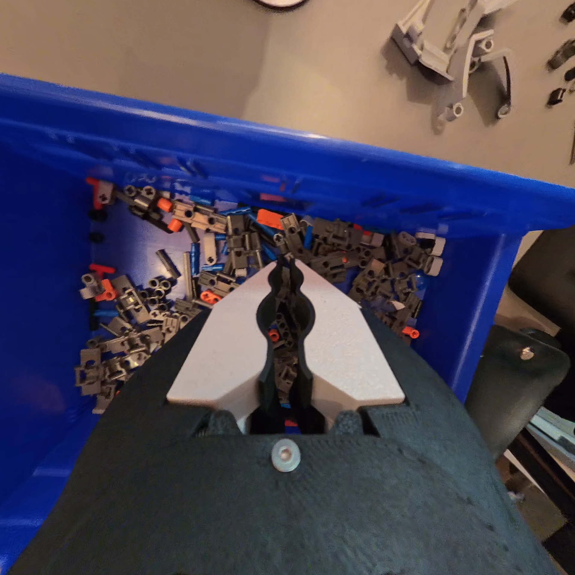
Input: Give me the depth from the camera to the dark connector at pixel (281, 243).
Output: 17.4 cm
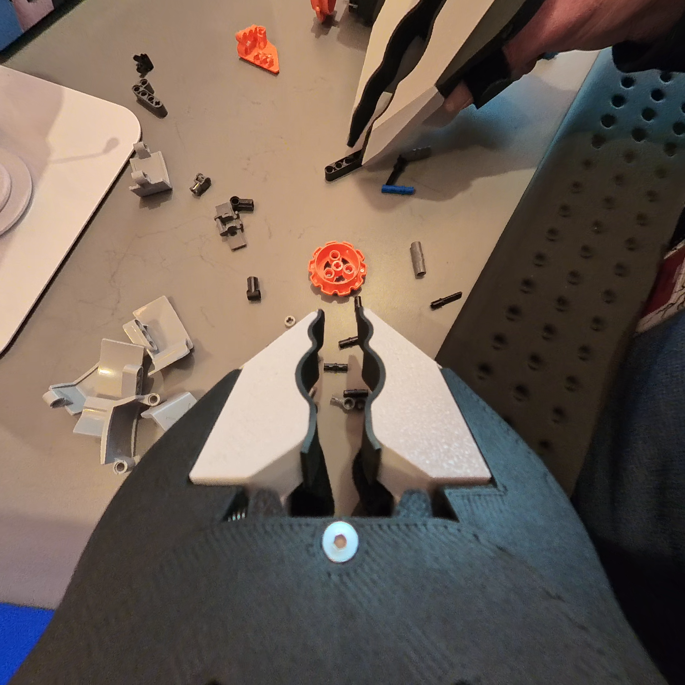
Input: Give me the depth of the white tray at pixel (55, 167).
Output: 21.8 cm
